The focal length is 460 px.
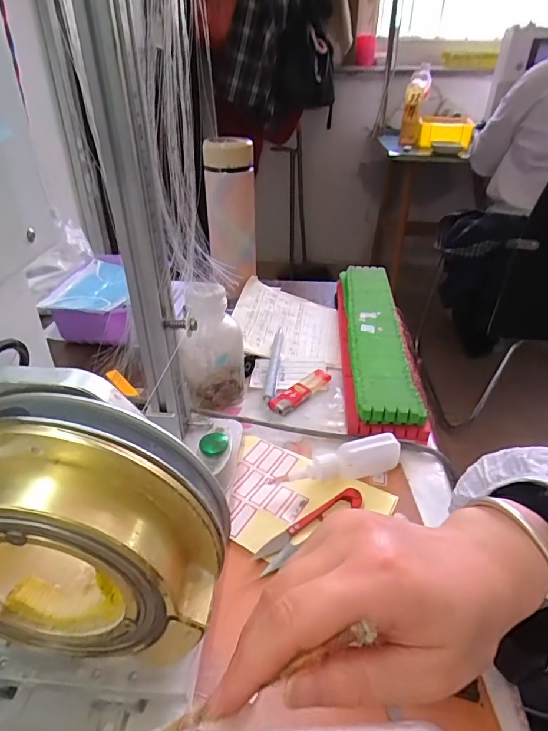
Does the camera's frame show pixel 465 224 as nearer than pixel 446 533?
No

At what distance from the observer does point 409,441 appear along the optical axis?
0.44 metres

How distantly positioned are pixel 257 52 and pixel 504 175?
77.6 centimetres

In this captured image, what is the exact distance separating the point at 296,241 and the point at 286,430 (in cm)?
146.4

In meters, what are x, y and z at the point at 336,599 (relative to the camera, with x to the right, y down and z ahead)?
(0.024, 0.090, 0.175)

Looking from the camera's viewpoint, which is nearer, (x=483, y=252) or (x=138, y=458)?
(x=138, y=458)

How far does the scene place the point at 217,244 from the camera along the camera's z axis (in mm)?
622

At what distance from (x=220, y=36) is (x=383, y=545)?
149.7cm

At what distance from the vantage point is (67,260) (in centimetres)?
66.5

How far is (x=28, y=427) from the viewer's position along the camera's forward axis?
152 mm

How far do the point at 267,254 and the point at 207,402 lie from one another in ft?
4.60

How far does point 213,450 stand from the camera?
1.178ft

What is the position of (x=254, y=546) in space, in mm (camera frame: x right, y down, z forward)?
(-15, 136, 341)

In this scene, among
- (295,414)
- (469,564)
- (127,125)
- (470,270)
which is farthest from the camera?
(470,270)

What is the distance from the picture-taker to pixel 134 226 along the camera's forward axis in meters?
0.30

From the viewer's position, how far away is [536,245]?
1051mm

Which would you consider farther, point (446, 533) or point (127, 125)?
point (127, 125)

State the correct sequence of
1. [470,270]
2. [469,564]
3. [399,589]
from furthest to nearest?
[470,270] → [469,564] → [399,589]

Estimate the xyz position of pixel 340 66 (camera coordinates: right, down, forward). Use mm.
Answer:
(174, -784, 1198)

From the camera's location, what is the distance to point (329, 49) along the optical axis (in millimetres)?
1133

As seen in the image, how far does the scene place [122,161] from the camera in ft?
0.90

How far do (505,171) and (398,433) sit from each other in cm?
93.6

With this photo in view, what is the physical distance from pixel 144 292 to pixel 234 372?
17.3 centimetres
